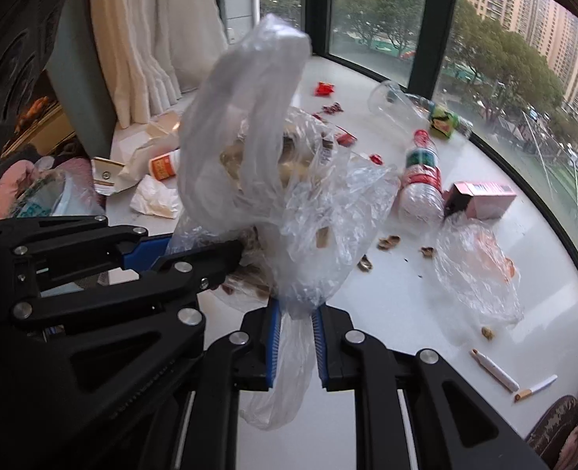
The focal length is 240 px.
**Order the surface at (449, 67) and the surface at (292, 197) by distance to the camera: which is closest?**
surface at (292, 197)

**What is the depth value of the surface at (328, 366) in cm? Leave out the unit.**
6.6

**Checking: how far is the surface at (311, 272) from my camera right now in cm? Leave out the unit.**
9.5

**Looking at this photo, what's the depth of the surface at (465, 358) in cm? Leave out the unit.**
19.9

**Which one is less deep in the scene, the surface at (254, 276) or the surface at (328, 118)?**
surface at (254, 276)

